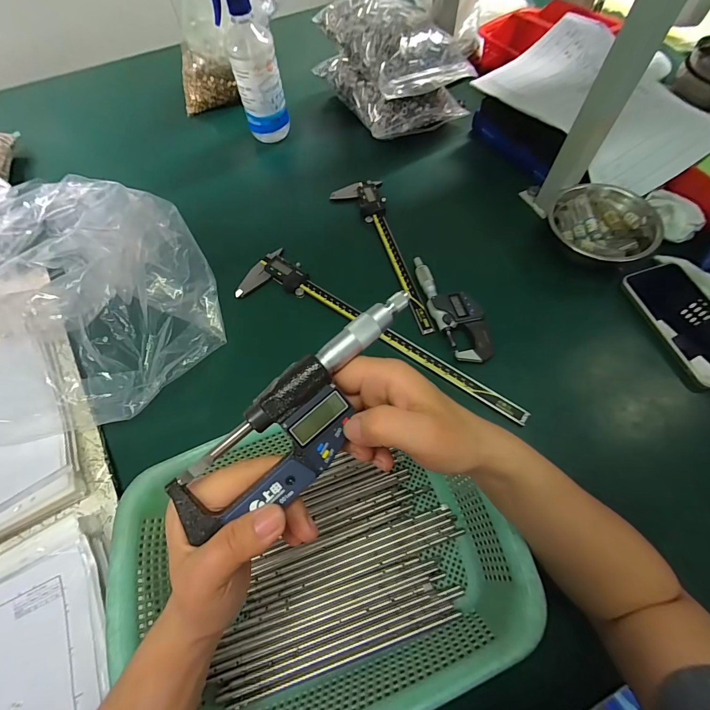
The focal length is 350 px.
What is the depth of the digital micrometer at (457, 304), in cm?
42.6
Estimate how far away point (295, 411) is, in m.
0.185
